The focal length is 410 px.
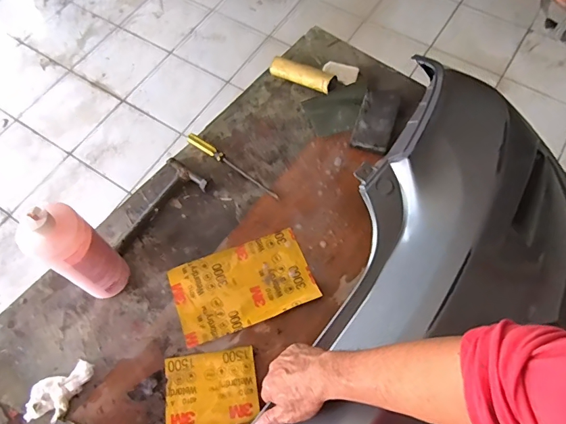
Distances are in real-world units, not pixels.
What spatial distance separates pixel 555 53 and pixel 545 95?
20.8 centimetres

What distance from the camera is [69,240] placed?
0.521 metres

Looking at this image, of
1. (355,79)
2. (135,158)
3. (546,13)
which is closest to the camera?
(355,79)

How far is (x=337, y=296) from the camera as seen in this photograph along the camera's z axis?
69.0 centimetres

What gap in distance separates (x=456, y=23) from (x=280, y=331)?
5.154 feet

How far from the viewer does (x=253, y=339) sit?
659 mm

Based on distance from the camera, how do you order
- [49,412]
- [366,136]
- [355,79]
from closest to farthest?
[49,412]
[366,136]
[355,79]

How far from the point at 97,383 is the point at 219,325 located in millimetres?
208

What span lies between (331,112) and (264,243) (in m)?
0.310

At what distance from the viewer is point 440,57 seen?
170.7 centimetres

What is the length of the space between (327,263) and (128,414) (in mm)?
391

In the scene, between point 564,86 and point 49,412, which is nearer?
point 49,412

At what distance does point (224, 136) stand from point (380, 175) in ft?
1.054

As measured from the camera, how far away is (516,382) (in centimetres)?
31.0

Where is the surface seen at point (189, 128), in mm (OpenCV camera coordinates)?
(-352, -315, 1546)

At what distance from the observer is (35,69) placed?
65.08 inches

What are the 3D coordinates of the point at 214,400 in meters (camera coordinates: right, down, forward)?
(-0.103, 0.282, 0.615)

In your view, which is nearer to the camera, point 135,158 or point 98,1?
point 135,158

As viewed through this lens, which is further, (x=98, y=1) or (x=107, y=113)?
(x=98, y=1)

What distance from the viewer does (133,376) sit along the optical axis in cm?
63.1

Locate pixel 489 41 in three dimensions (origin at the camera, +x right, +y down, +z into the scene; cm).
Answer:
(80.8, -66.9, 168.1)

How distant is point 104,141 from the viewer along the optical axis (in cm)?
152.1

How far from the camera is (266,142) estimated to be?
0.828 metres
